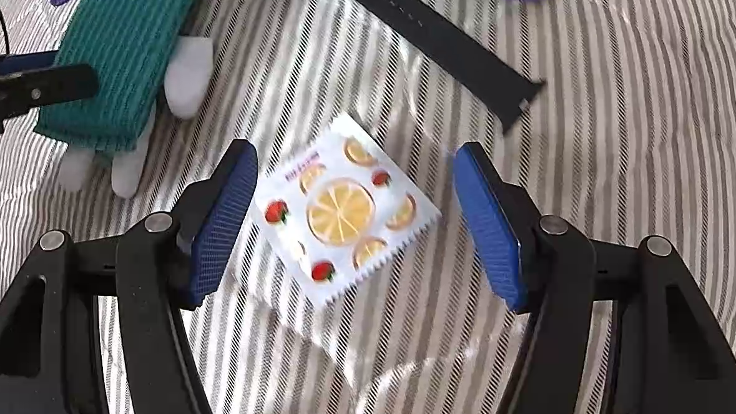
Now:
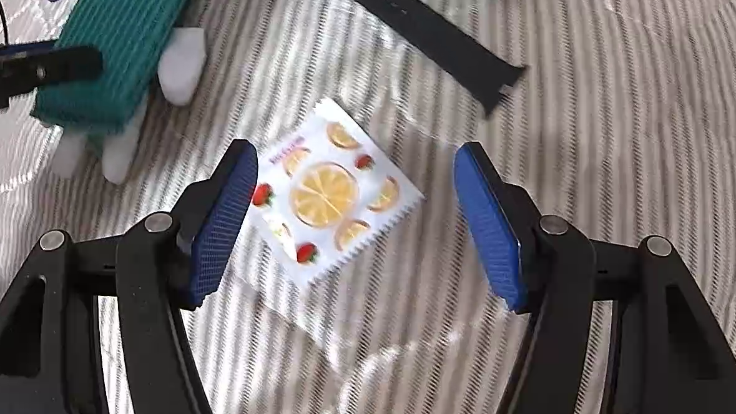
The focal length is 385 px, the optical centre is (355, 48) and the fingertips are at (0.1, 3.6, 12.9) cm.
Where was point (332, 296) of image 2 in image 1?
[349, 314]
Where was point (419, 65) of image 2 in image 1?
[436, 79]
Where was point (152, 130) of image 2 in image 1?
[161, 143]
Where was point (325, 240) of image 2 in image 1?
[342, 258]
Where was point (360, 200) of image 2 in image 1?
[377, 218]
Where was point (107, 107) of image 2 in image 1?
[113, 121]
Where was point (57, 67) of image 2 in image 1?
[55, 85]
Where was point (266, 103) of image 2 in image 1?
[279, 116]
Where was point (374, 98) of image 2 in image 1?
[391, 113]
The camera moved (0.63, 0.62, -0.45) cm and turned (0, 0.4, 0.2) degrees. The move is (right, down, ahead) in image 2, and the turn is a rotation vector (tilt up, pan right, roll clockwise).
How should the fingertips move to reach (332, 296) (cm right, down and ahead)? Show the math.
Match in image 1: (349, 314)
Lens distortion: too large to triangulate
Depth ≈ 13.5 cm
Right of the camera ≈ -1.0 cm
Down from the camera ≈ 10.2 cm
Offset = (right, down, depth) - fingertips = (-1.0, 10.2, 13.5) - (0.1, 3.6, 12.9) = (-1.1, 6.6, 0.6) cm
Would the fingertips close on that exact spot? no
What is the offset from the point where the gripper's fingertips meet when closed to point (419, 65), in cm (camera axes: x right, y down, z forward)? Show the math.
Match in image 1: (436, 79)
Lens distortion: too large to triangulate
Depth ≈ 17.8 cm
Right of the camera = (x - centre x) * depth / focal length = (419 - 355) * 17.8 / 385 = 3.0 cm
Down from the camera = (y - centre y) * depth / focal length = (65 - 48) * 17.8 / 385 = 0.8 cm
Offset = (right, down, depth) - fingertips = (3.0, 0.8, 17.8) - (0.1, 3.6, 12.9) = (2.9, -2.8, 4.9) cm
Would the fingertips close on that exact spot? no
